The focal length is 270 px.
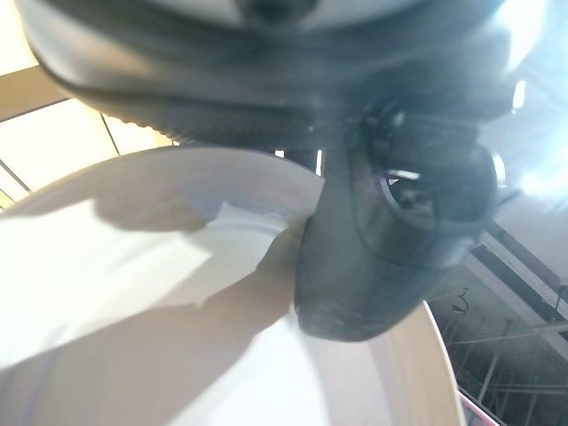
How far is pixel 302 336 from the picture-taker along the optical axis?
8.2 centimetres

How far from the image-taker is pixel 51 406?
0.053 metres

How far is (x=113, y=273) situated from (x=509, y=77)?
0.362 feet

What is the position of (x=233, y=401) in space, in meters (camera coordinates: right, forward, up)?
(-0.015, 0.066, -0.043)

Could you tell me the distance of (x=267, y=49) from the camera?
47mm

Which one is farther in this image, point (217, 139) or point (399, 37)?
point (217, 139)

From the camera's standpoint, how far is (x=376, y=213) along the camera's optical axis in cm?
5.0

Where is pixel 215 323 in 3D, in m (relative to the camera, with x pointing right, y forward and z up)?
(-0.022, 0.073, -0.026)

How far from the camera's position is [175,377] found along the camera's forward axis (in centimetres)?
6.4

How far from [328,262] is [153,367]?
0.047 metres

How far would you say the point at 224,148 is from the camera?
0.218 ft

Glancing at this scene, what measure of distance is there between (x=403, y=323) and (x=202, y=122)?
0.082 metres

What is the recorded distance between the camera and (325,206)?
2.40 inches

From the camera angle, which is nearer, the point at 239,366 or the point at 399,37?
the point at 399,37

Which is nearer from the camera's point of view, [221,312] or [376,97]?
[376,97]

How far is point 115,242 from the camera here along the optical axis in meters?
0.065

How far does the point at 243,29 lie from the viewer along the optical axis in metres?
0.045

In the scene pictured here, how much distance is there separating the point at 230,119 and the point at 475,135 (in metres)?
0.049

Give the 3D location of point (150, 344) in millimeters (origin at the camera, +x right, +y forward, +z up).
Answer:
(-35, 65, -28)

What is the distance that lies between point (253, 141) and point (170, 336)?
52mm

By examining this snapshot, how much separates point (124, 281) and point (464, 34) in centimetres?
8.9
